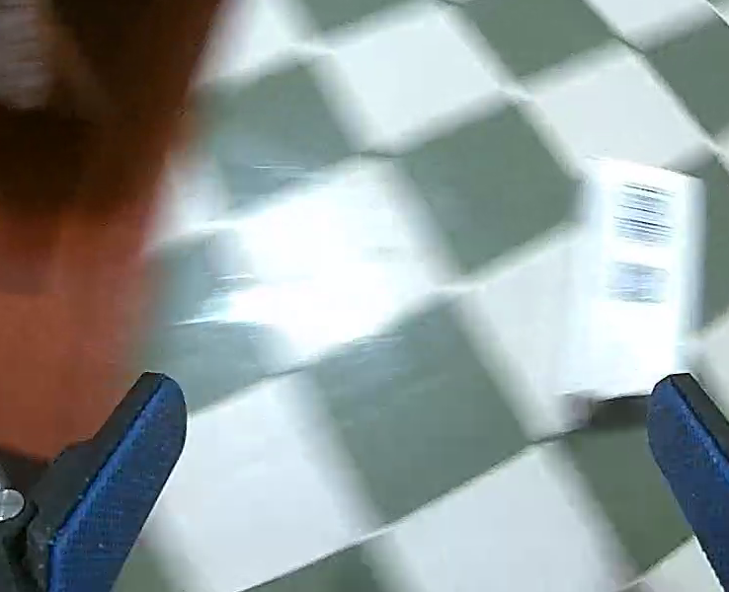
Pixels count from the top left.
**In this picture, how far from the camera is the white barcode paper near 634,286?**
223 millimeters

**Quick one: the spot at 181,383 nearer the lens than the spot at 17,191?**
Yep

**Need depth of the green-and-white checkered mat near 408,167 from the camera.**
283 millimeters

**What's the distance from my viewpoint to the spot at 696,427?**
92 millimeters

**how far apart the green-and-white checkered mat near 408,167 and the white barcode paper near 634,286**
120 millimeters

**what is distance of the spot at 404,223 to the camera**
274 millimeters

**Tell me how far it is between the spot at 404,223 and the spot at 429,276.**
28 millimeters

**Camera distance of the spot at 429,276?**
266 millimeters

